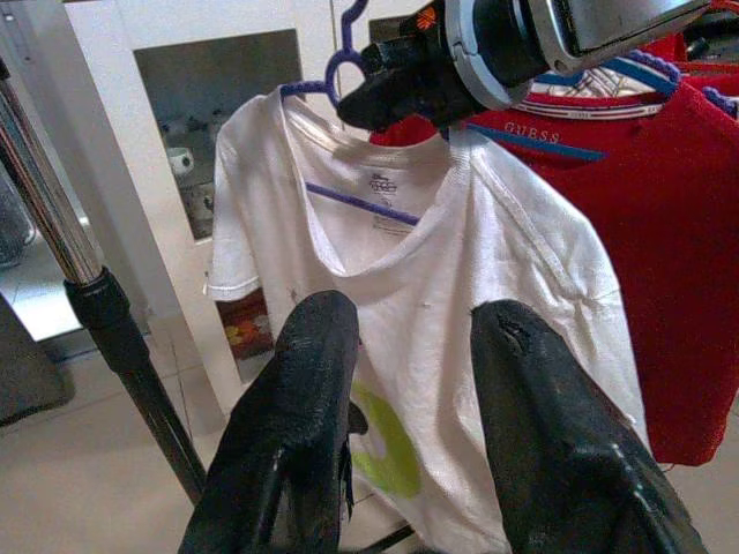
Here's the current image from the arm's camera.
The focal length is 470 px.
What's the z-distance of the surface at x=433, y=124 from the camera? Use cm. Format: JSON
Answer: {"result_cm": 28.3}
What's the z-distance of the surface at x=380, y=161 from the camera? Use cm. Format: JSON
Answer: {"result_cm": 36.8}
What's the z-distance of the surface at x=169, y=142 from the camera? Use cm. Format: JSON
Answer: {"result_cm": 80.2}
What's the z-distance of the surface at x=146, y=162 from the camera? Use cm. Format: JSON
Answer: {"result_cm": 74.5}
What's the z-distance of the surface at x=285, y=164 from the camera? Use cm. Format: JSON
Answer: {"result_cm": 42.1}
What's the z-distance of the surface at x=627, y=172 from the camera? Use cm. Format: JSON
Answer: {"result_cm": 35.3}
